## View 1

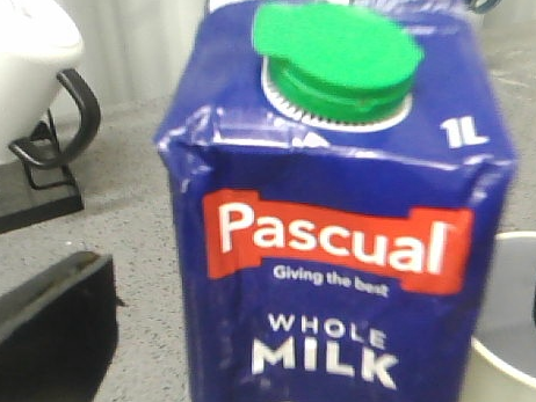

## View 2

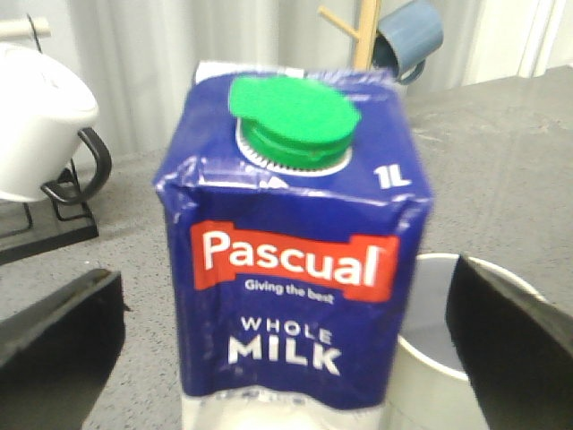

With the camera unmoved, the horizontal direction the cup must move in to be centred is right.
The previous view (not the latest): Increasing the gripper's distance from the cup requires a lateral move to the right.
